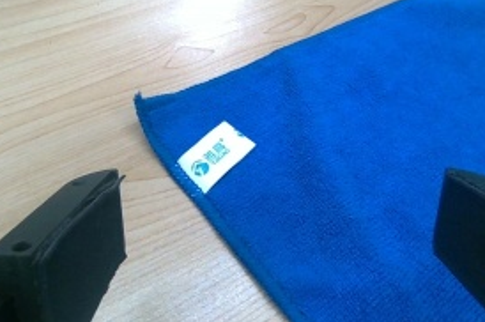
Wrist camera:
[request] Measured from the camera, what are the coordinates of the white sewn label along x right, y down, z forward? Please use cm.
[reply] (-0.5, -0.9, 18.4)
